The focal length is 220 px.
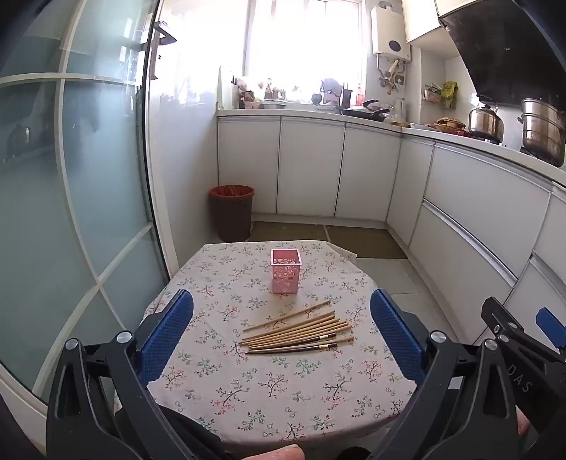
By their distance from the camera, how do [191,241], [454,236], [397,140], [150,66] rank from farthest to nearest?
[397,140]
[191,241]
[454,236]
[150,66]

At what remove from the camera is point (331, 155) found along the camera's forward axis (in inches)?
51.69

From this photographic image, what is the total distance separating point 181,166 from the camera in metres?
0.866

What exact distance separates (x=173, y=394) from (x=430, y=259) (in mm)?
1167

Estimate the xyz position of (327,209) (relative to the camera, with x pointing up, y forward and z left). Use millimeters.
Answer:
(140, 1492, -306)

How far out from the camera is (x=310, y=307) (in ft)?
1.759

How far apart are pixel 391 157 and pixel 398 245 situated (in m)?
0.606

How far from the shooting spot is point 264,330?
465 millimetres

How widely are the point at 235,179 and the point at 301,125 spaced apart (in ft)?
1.836

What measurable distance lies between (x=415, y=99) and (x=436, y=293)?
1513mm

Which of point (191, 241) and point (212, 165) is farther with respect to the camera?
point (212, 165)

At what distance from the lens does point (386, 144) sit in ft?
4.101

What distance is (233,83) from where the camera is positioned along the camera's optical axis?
138.9cm

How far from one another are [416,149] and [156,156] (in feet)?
4.227

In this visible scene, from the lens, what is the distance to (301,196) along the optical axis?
1.453 meters

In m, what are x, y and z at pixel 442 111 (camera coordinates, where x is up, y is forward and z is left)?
(0.985, 1.239, -1.322)

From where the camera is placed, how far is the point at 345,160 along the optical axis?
1.320m

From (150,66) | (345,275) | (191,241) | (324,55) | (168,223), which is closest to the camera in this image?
(150,66)

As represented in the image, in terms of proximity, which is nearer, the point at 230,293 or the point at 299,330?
the point at 299,330

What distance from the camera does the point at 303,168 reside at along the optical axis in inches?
53.53

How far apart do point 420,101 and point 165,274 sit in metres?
1.995

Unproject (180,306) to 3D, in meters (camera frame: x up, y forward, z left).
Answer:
(-0.039, 0.097, 0.052)

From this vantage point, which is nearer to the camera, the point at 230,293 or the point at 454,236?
the point at 230,293
